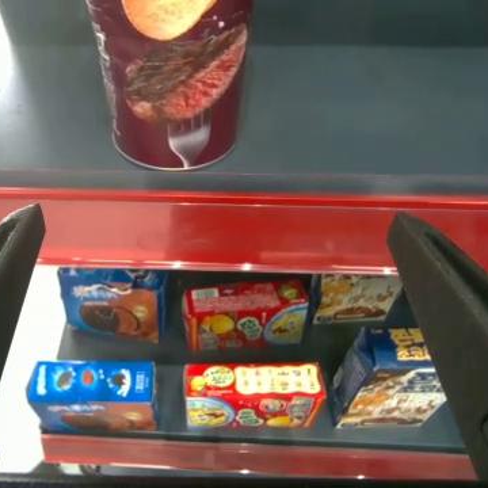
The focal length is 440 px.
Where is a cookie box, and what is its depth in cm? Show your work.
Pixel: (241, 395)
Edges: (186, 395), (324, 395)
Span in pixels = 324 - 186 = 138 px
Actual span ~ 13.2 cm
Distance = focal length * actual span / span in pixels = 440 * 13.2 / 138 = 42.1 cm
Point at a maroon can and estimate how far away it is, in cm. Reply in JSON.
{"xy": [170, 41], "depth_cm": 15.3}
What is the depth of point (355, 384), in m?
0.410
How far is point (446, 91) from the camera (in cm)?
23.1
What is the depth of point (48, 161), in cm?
19.9
